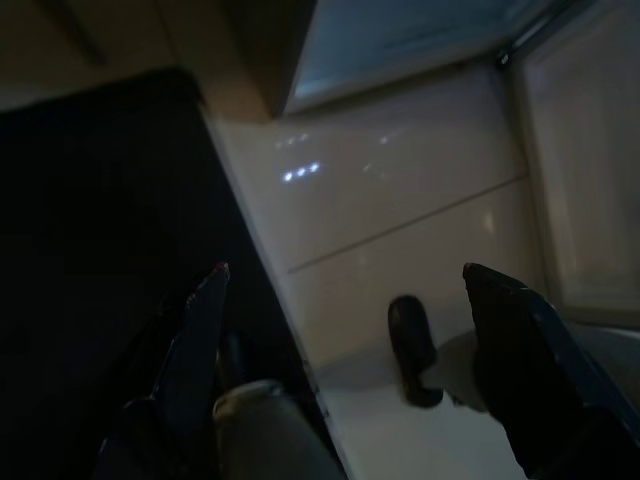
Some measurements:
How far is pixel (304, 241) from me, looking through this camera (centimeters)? 65.1 centimeters
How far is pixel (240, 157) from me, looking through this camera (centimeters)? 63.4 centimeters
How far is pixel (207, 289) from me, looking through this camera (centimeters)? 9.3 centimeters
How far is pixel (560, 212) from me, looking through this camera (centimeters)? 71.6 centimeters
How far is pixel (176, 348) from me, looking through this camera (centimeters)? 7.3 centimeters
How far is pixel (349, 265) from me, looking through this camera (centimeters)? 66.6 centimeters
